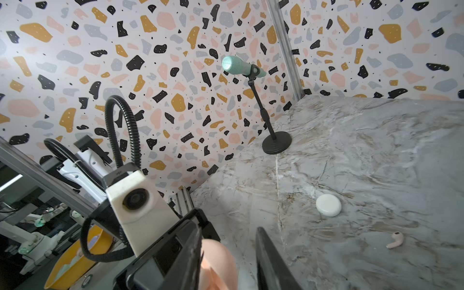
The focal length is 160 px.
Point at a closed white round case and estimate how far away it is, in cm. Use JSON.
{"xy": [329, 205], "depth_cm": 36.1}
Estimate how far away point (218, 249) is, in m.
0.112
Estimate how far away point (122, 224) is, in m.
0.143
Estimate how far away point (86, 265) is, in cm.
63.0
